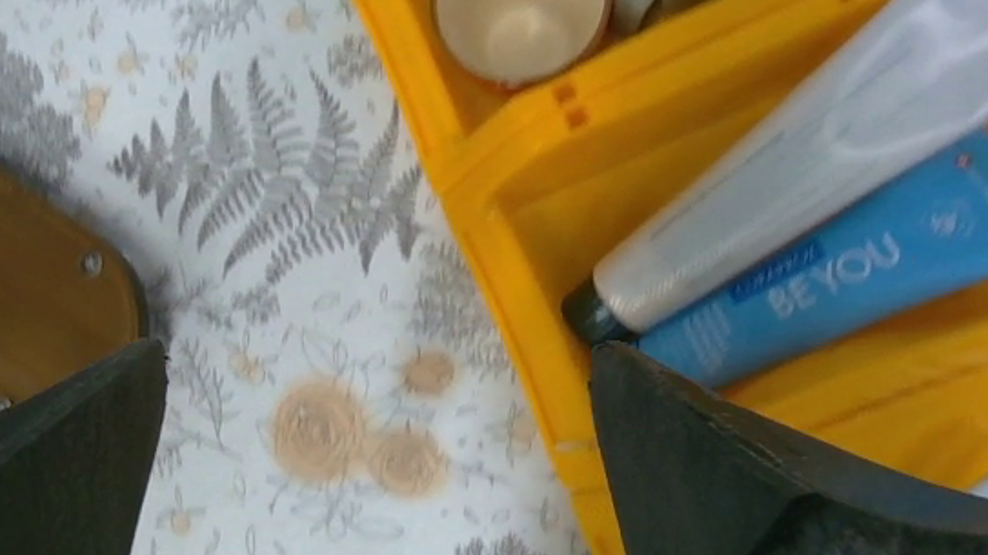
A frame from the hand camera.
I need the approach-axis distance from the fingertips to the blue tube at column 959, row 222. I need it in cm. about 8.0 cm
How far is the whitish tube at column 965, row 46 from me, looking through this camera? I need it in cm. about 22.7 cm
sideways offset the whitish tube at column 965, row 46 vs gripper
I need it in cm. 17.1 cm to the right
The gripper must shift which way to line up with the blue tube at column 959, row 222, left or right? right
